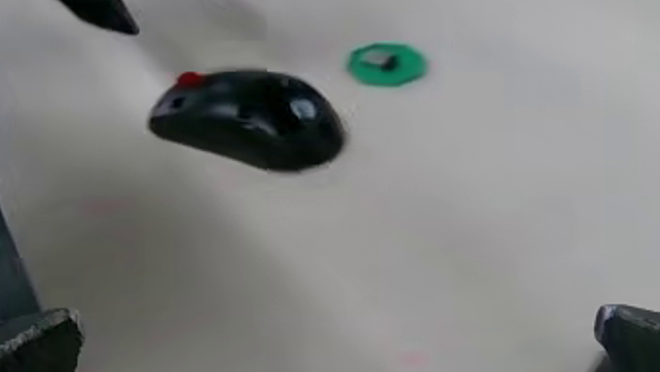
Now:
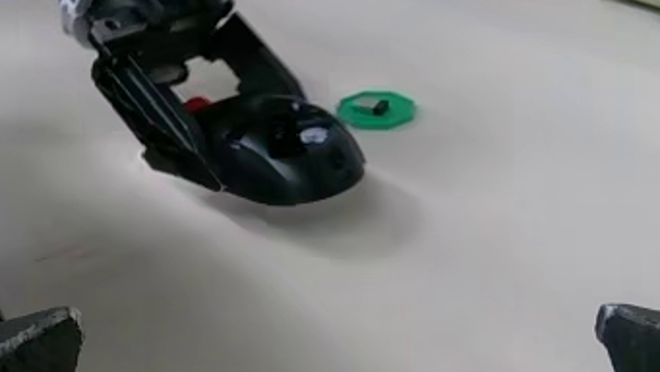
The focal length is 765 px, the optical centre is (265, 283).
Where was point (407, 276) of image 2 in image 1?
[385, 247]
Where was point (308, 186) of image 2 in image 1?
[296, 156]
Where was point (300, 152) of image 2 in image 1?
[291, 124]
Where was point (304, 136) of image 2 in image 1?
[295, 109]
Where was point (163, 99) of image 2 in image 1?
moved
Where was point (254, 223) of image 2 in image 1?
[254, 182]
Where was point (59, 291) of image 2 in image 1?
[71, 240]
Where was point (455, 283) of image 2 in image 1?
[427, 258]
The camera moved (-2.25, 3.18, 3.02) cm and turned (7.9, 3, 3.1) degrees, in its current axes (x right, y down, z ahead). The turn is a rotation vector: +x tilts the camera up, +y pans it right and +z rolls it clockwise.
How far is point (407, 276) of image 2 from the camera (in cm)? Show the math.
Match in image 1: (385, 247)
Lens distortion: small
Without the rotation = (385, 247) rotated by (-7.9, -3, -3.1) degrees = (345, 347)
Disparity in y = 347 - 276 = 71 px
Pixels from centre = 347 - 283 = 64 px
Depth = (focal length × move down - pixels from centre × move ahead) / disparity = (765 × 3.18 - 64 × 3.02) / 71 = (2432.7 - 193.28) / 71 = 2239.42 / 71 = 31.5 cm
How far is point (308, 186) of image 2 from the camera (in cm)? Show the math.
Match in image 1: (296, 156)
Lens distortion: small
Without the rotation = (296, 156) rotated by (-7.9, -3, -3.1) degrees = (252, 262)
Disparity in y = 262 - 186 = 76 px
Pixels from centre = 262 - 283 = -21 px
Depth = (focal length × move down - pixels from centre × move ahead) / disparity = (765 × 3.18 - (-21) × 3.02) / 76 = (2432.7 - (-63.42)) / 76 = 2496.12 / 76 = 32.8 cm
